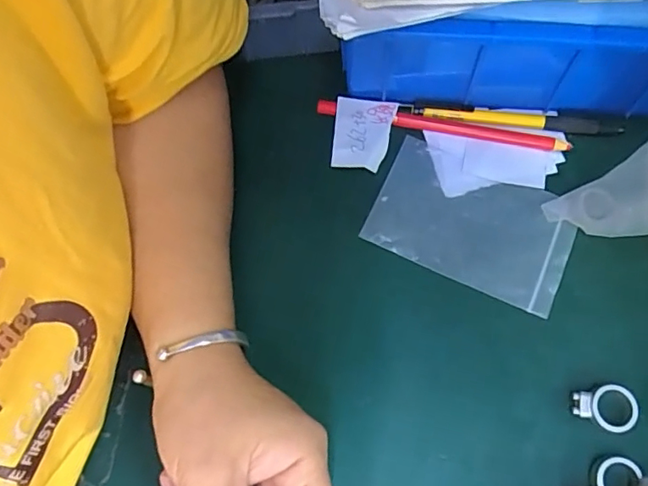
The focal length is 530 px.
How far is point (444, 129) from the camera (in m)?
0.352
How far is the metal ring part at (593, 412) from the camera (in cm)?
29.7
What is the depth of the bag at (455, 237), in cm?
33.9
